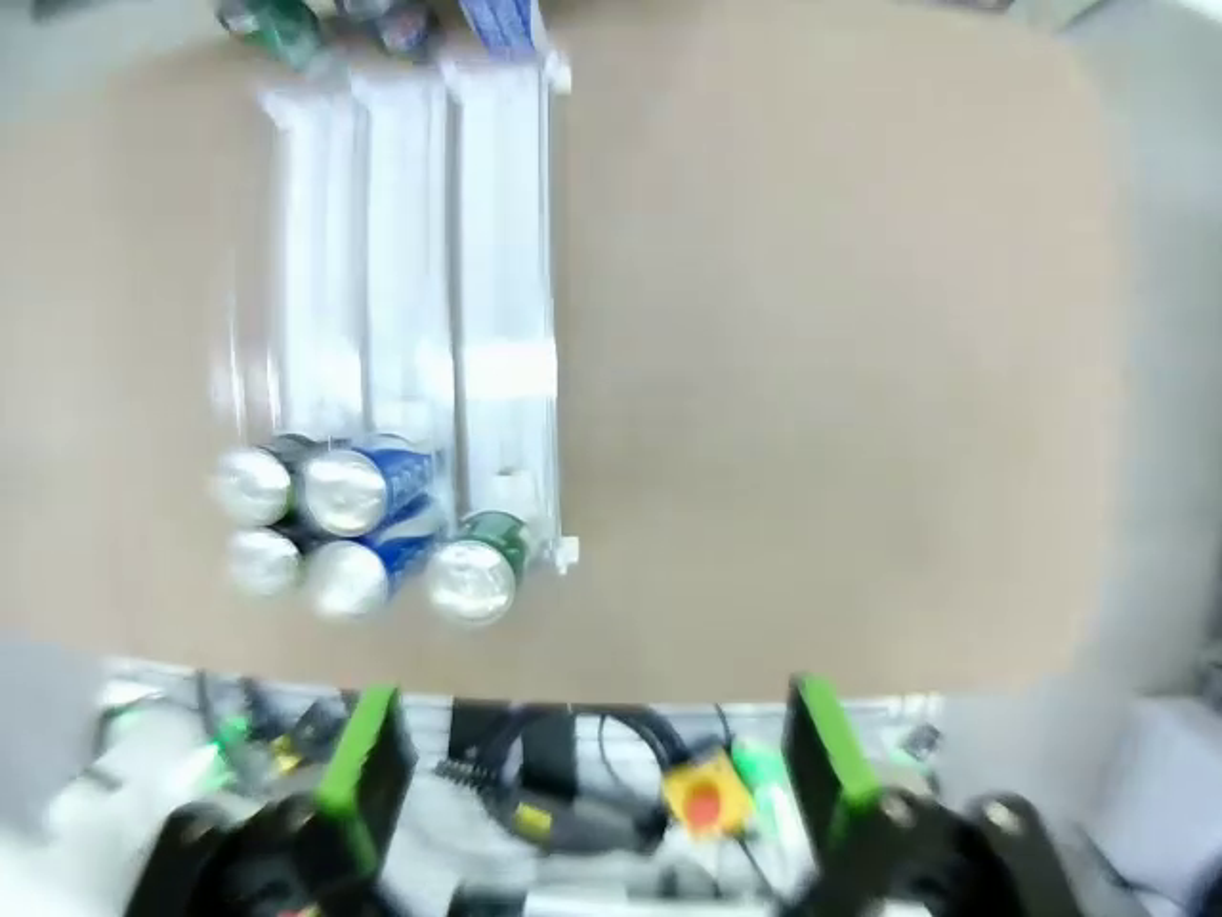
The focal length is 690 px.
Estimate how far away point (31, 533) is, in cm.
55.9
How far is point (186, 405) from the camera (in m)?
0.525
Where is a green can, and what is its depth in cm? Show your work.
Pixel: (472, 574)
Edges: (439, 549), (518, 582)
Apparent span = sqrt((518 - 439)^2 + (582 - 549)^2) = 86 px
Actual span: about 4.9 cm
Depth = focal length * actual span / apparent span = 690 * 4.9 / 86 = 39.3 cm
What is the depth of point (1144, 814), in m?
1.293
